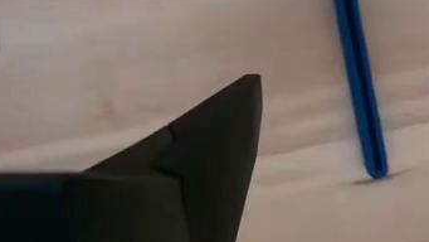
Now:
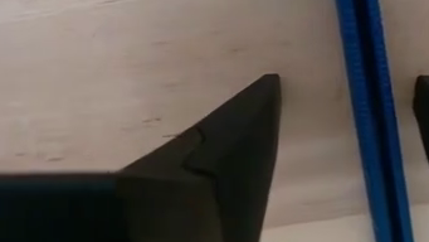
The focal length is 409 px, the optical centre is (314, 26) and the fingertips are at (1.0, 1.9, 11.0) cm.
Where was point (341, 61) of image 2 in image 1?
[338, 38]
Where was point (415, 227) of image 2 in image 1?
[387, 147]
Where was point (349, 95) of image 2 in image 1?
[342, 60]
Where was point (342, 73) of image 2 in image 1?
[338, 45]
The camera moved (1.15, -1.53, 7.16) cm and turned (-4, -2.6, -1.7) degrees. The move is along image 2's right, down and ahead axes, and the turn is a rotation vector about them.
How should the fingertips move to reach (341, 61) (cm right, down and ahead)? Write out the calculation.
In image 1: (338, 38)
Lens distortion: small
With the camera's turn undone = (338, 38) rotated by (4, 2.6, 1.7) degrees = (357, 10)
Disparity in y = 10 - 61 = -51 px
Pixels from centre = 10 - 26 = -16 px
Depth = (focal length × move down - pixels from centre × move ahead) / disparity = (409 × (-1.53) - (-16) × 7.16) / (-51) = (-625.77 - (-114.56)) / (-51) = -511.21 / (-51) = 10.0 cm
Right of the camera = (x - centre x) × depth / focal length = (341 - 314) × 10.0 / 409 = 0.7 cm
Down from the camera = (y - centre y) × depth / focal length = (61 - 26) × 10.0 / 409 = 0.9 cm
Offset = (right, down, depth) - fingertips = (0.7, 0.9, 10.0) - (1.0, 1.9, 11.0) = (-0.3, -1.0, -1.0) cm
Between the fingers? maybe
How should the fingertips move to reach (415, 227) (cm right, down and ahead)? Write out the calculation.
In image 1: (387, 147)
Lens distortion: small
With the camera's turn undone = (387, 147) rotated by (4, 2.6, 1.7) degrees = (402, 120)
Disparity in y = 120 - 227 = -107 px
Pixels from centre = 120 - 26 = 94 px
Depth = (focal length × move down - pixels from centre × move ahead) / disparity = (409 × (-1.53) - 94 × 7.16) / (-107) = (-625.77 - 673.04) / (-107) = -1298.81 / (-107) = 12.1 cm
Right of the camera = (x - centre x) × depth / focal length = (415 - 314) × 12.1 / 409 = 3.0 cm
Down from the camera = (y - centre y) × depth / focal length = (227 - 26) × 12.1 / 409 = 5.9 cm
Offset = (right, down, depth) - fingertips = (3.0, 5.9, 12.1) - (1.0, 1.9, 11.0) = (2.0, 4.0, 1.1) cm
Between the fingers? no
